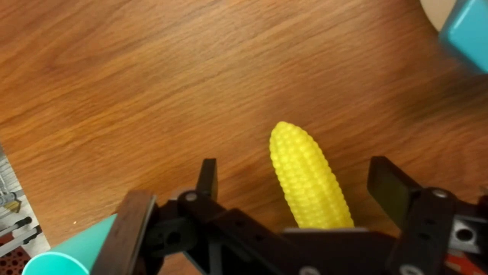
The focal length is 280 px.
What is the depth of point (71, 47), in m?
0.208
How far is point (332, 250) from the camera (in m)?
0.088
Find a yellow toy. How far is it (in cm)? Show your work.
Position in the image: (311, 183)
Endpoints: (282, 188), (331, 168)
Apparent span = sqrt((331 - 282)**2 + (188 - 168)**2) = 53 px
True span ~ 3.1 cm
Distance = focal length * true span / apparent span = 280 * 3.1 / 53 = 16.4 cm
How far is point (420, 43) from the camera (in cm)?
17.0
